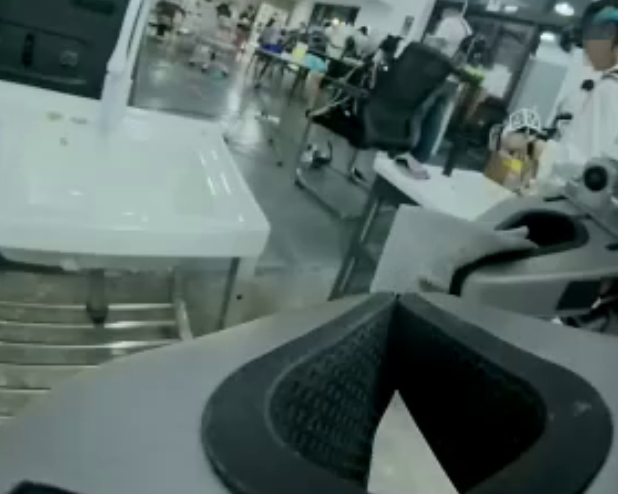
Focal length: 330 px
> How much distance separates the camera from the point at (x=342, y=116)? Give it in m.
I'd estimate 1.724 metres.
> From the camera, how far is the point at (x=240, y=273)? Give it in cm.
About 62.2 centimetres.
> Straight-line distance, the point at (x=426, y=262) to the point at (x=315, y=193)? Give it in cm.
roughly 191.5 centimetres
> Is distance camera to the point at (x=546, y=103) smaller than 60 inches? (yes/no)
No.
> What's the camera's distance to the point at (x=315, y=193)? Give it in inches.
That's 80.8 inches.
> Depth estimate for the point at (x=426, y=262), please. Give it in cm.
Somewhere near 16.5 centimetres.
